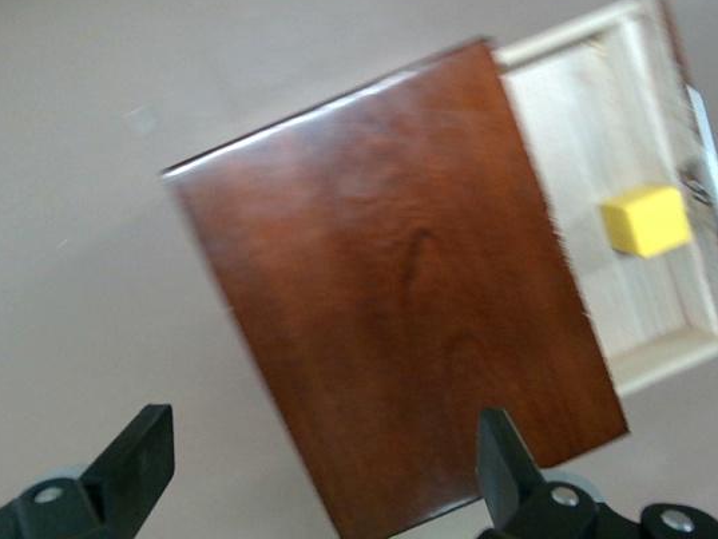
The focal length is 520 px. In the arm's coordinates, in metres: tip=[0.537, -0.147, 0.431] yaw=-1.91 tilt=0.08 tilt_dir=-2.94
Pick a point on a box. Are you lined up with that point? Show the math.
Box: at (395, 298)
Spot straight below the gripper: (332, 259)
Gap right in the picture ≈ 0.046 m
Gap up in the picture ≈ -0.032 m
Picture right, in the arm's axes = (cos(yaw), sin(yaw)) = (cos(-1.91), sin(-1.91)) = (-0.333, -0.943)
Picture up, in the arm's axes = (-sin(yaw), cos(yaw)) = (0.943, -0.333)
Move = gap right × picture right + gap up × picture up = 0.046 × (-0.333, -0.943) + (-0.032) × (0.943, -0.333) = (-0.045, -0.033) m
New position = tip + move = (0.537, -0.147) + (-0.045, -0.033) = (0.492, -0.180) m
Length of the move = √((-0.045)² + (-0.033)²) = 0.056 m
Lined up (within 0.02 m)? 0.056 ≥ 0.02, so no
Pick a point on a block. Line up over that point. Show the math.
Block: at (647, 222)
Spot straight below the gripper: (332, 259)
Gap right in the picture ≈ 0.274 m
Gap up in the picture ≈ 0.012 m
Picture right, in the arm's axes = (cos(yaw), sin(yaw)) = (cos(-1.91), sin(-1.91)) = (-0.333, -0.943)
Picture up, in the arm's axes = (-sin(yaw), cos(yaw)) = (0.943, -0.333)
Move = gap right × picture right + gap up × picture up = 0.274 × (-0.333, -0.943) + 0.012 × (0.943, -0.333) = (-0.080, -0.262) m
New position = tip + move = (0.537, -0.147) + (-0.080, -0.262) = (0.457, -0.409) m
Length of the move = √((-0.080)² + (-0.262)²) = 0.274 m
Lined up to begin with (within 0.02 m)? 0.274 ≥ 0.02, so no
